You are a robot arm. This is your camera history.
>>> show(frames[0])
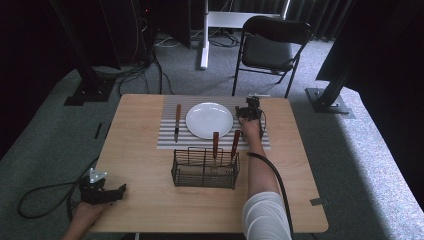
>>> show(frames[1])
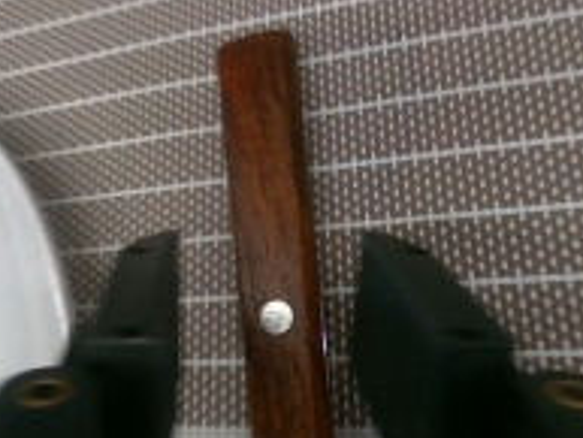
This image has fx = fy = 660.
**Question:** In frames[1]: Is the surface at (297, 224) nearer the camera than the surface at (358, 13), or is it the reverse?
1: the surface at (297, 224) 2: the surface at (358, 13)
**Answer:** 1: the surface at (297, 224)

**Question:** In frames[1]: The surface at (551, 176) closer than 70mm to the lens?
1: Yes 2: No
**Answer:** 2: No

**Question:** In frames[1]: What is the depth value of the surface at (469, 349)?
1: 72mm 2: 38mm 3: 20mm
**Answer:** 1: 72mm

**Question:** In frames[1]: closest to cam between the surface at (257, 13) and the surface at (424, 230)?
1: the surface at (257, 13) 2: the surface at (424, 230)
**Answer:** 2: the surface at (424, 230)

